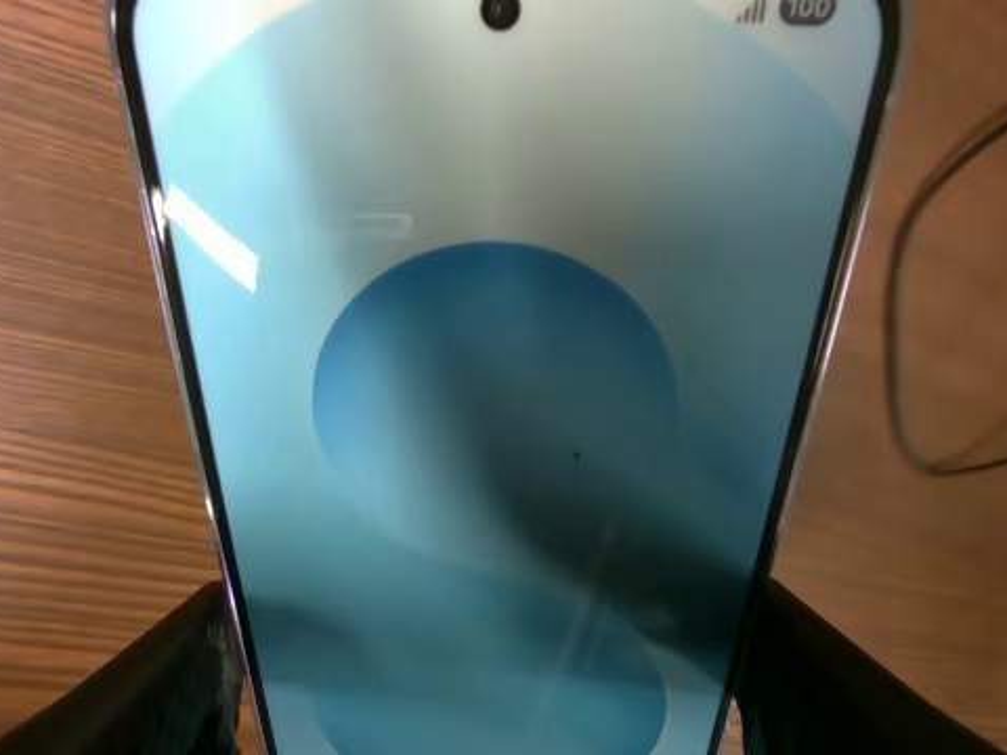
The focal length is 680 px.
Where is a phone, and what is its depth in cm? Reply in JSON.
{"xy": [504, 202], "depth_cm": 6.9}
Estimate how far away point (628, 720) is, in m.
0.096
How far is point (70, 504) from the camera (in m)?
0.244
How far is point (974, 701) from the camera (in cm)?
50.5
